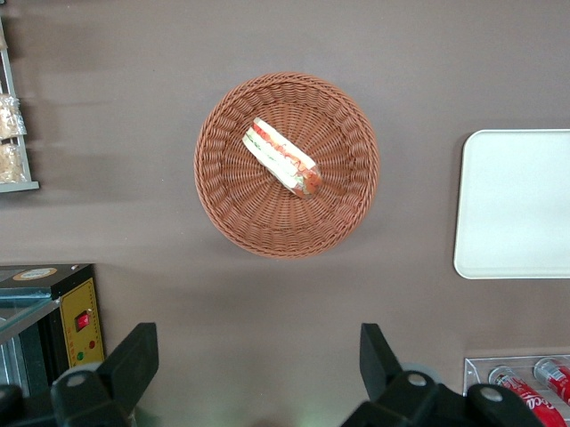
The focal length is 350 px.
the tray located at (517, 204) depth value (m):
0.61
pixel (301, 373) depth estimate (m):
0.67
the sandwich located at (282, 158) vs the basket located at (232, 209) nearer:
sandwich
